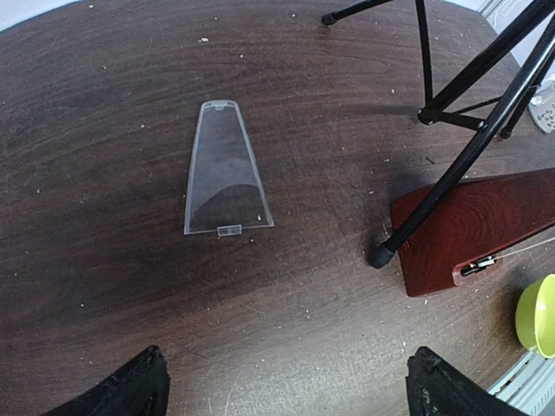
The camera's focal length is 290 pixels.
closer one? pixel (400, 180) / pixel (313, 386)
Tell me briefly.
It's pixel (313, 386).
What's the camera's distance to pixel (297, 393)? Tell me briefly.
It's 0.229m away.
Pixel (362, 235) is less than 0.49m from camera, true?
Yes
